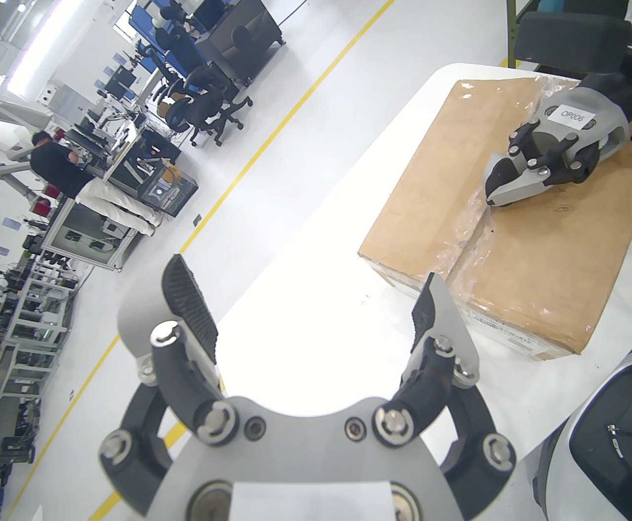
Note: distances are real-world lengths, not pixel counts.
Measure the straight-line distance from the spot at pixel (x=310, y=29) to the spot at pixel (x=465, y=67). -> approximately 10.2 feet
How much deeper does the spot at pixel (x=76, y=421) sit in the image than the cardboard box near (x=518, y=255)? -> approximately 6.6 feet
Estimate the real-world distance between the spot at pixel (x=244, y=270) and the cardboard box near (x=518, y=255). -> approximately 5.3 feet
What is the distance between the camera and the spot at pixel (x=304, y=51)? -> approximately 8.2 feet
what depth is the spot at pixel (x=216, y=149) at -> approximately 9.2 feet
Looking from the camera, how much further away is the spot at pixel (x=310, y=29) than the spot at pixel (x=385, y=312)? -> approximately 7.2 feet
